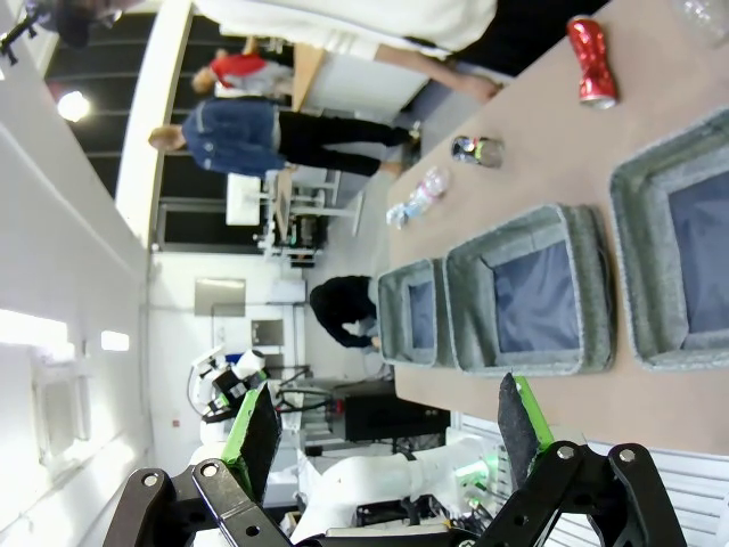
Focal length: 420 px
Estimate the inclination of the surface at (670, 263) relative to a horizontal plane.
13°
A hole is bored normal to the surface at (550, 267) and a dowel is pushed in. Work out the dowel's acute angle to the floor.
89°
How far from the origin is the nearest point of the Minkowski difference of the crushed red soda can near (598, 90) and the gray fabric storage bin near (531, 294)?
13 cm
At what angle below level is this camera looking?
19°
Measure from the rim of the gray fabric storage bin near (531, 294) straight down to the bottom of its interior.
8 cm
